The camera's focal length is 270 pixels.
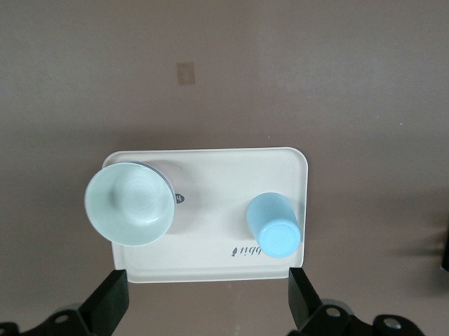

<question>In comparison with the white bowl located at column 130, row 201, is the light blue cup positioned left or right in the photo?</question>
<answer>right</answer>
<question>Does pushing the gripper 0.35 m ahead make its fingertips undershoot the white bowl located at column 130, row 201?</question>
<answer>no</answer>
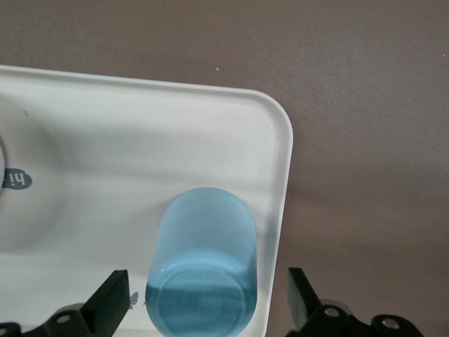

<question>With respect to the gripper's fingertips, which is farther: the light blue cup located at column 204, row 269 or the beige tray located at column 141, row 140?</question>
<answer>the beige tray</answer>
